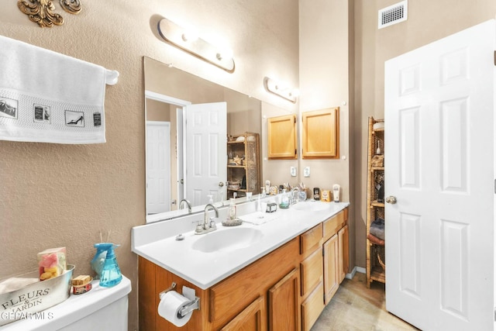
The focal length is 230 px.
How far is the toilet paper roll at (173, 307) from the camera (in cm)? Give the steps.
Opposite edges: (160, 297), (191, 316)
Actual span ≈ 13.4 cm
Span in the image = √((191 − 160)² + (316 − 297)²) = 36 px
Distance = focal length × actual span / span in the image = 230 × 13.4 / 36 = 85.6 cm
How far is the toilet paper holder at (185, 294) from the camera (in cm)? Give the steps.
Opposite edges: (172, 282), (198, 309)
Actual span ≈ 13.7 cm
Span in the image = √((198 − 172)² + (309 − 282)²) = 37 px
Distance = focal length × actual span / span in the image = 230 × 13.7 / 37 = 85.2 cm
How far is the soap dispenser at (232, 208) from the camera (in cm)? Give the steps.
Opposite edges: (232, 197), (232, 219)
Actual span ≈ 15.2 cm
Span in the image = 219 − 197 = 22 px
Distance = focal length × actual span / span in the image = 230 × 15.2 / 22 = 158.9 cm
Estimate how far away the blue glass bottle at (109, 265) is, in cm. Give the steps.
Opposite edges: (113, 243), (106, 288)
Actual span ≈ 19.0 cm
Span in the image = √((113 − 106)² + (288 − 243)²) = 46 px
Distance = focal length × actual span / span in the image = 230 × 19.0 / 46 = 95.0 cm
